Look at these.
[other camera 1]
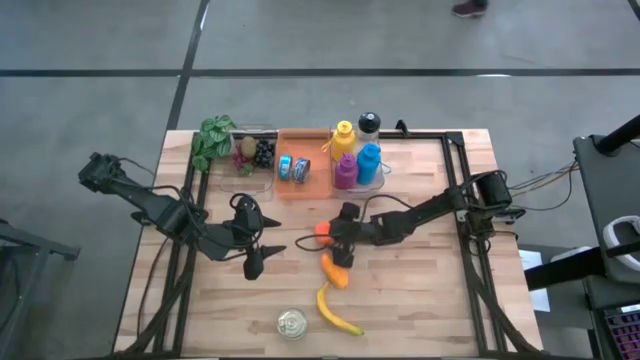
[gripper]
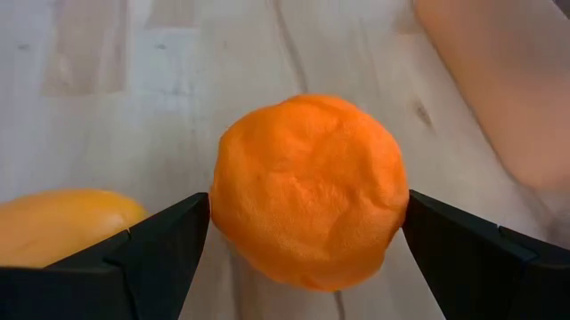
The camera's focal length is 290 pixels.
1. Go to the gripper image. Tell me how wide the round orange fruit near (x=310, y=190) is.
Approx. 6.1 centimeters
